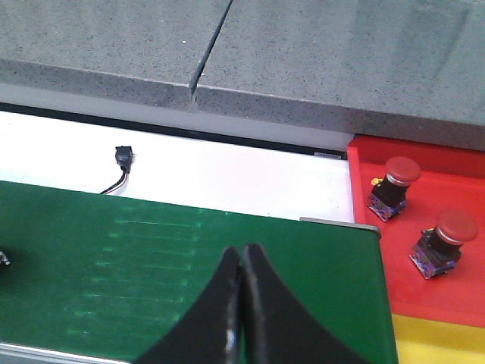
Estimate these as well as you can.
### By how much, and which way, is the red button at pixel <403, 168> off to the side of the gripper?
6.9 inches right

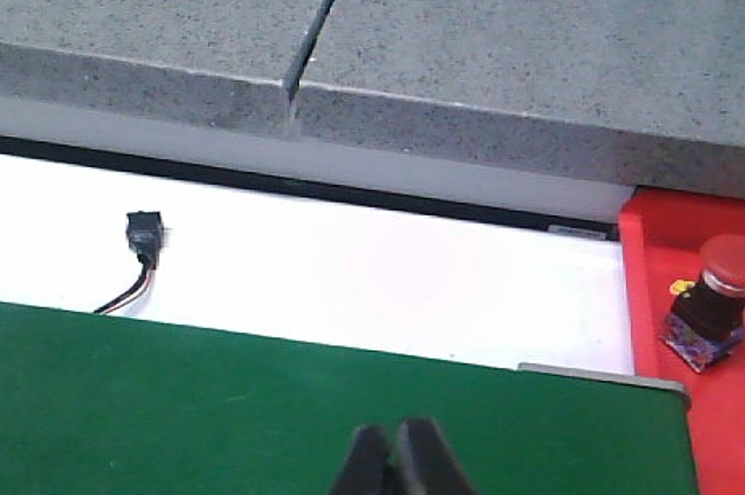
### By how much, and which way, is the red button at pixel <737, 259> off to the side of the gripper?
6.8 inches right

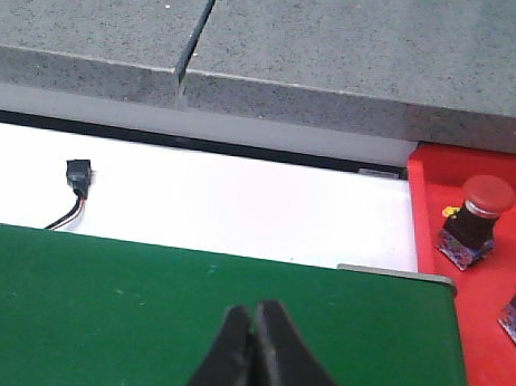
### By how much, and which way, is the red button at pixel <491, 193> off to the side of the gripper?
7.0 inches right

